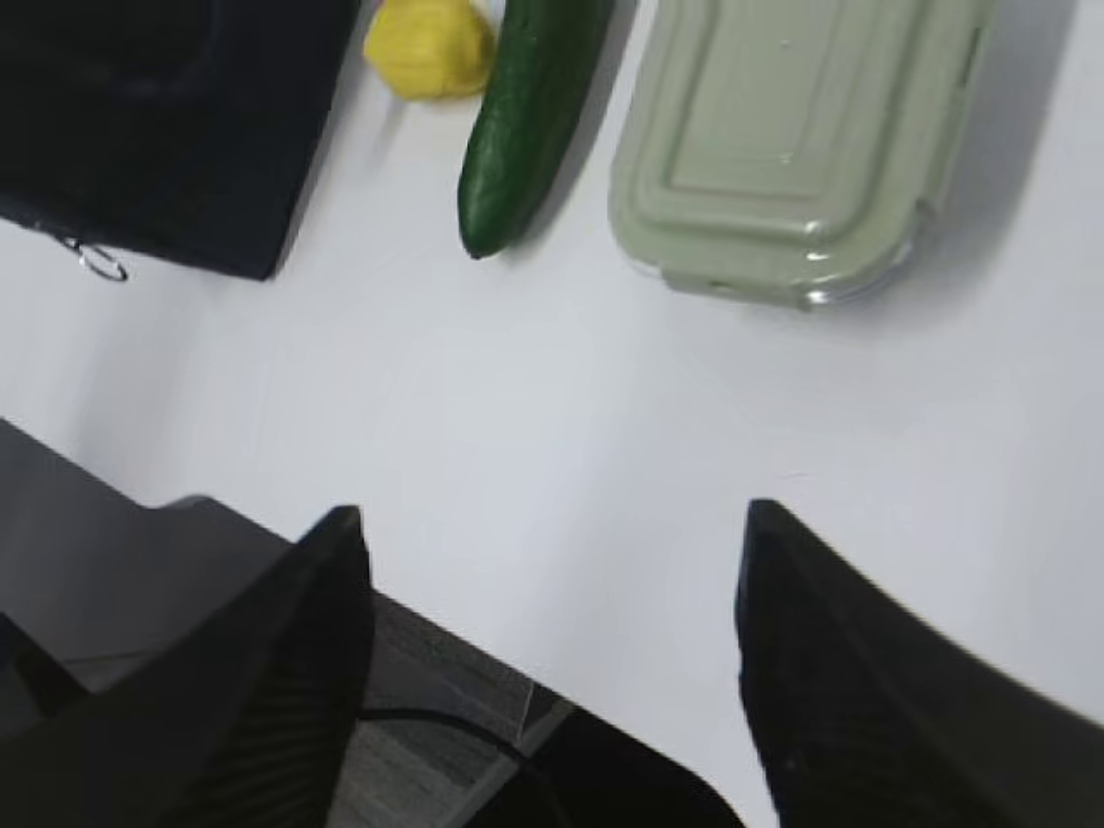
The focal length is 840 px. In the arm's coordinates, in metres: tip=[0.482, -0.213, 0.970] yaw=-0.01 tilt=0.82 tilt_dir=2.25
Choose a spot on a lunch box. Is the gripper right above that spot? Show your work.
Lunch box: pixel (784, 147)
Spot straight below the gripper: (864, 542)
Gap right in the image ≈ -0.003 m
Gap up in the image ≈ 0.119 m
Image right, in the arm's axes = (cos(yaw), sin(yaw)) = (cos(-0.01), sin(-0.01)) = (1.000, -0.010)
Image up, in the arm's axes = (-sin(yaw), cos(yaw)) = (0.010, 1.000)
Move = gap right × image right + gap up × image up = -0.003 × (1.000, -0.010) + 0.119 × (0.010, 1.000) = (-0.002, 0.119) m
Goal = tip + move = (0.482, -0.213) + (-0.002, 0.119) = (0.480, -0.094) m
Length of the move = √((-0.002)² + 0.119²) = 0.119 m
Lined up (within 0.02 m)? 0.119 ≥ 0.02, so no
